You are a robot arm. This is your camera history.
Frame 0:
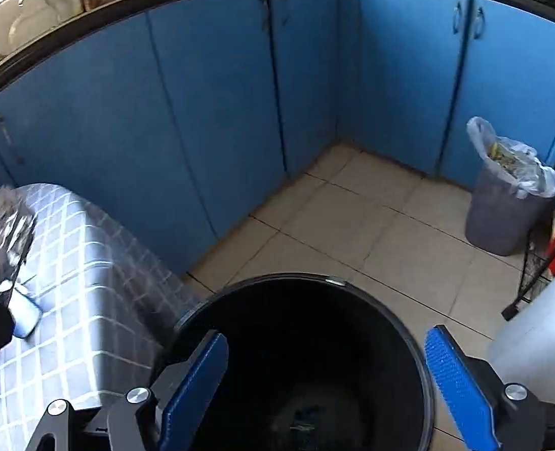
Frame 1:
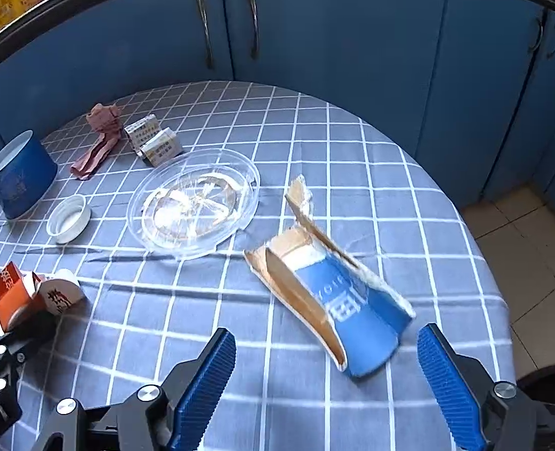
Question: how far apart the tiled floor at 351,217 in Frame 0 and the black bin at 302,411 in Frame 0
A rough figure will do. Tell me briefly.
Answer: It comes to 30 inches.

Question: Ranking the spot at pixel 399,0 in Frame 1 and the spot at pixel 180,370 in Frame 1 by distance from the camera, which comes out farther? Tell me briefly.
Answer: My answer is the spot at pixel 399,0 in Frame 1.

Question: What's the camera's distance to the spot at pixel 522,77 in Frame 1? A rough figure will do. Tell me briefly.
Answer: Depth: 22 inches.

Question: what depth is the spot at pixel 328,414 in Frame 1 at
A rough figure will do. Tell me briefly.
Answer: The camera is 4 inches from the spot at pixel 328,414 in Frame 1.

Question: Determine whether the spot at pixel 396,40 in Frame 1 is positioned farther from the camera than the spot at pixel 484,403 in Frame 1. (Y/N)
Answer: Y

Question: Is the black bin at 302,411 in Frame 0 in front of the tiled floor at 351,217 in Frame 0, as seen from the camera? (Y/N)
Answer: Y

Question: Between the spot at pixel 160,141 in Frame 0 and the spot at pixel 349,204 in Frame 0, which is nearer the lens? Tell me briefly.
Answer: Pretty sure it's the spot at pixel 160,141 in Frame 0.

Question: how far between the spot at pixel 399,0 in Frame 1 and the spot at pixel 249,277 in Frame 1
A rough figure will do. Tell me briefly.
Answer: I get 19 inches.

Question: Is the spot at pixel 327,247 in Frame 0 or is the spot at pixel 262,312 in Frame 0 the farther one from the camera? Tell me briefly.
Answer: I'd go with the spot at pixel 327,247 in Frame 0.

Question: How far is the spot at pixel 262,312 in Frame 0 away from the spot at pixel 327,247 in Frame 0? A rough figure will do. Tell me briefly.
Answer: My estimate is 28 inches.

